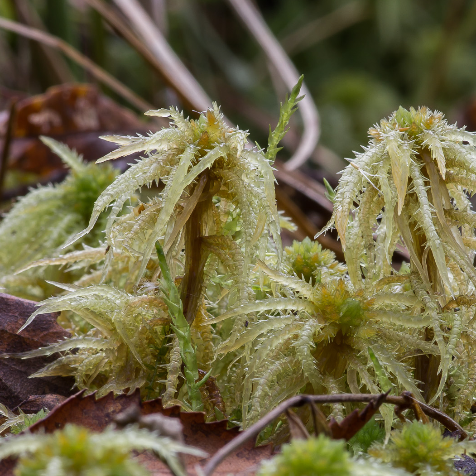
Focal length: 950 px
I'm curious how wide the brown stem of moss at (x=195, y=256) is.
0.2 centimeters

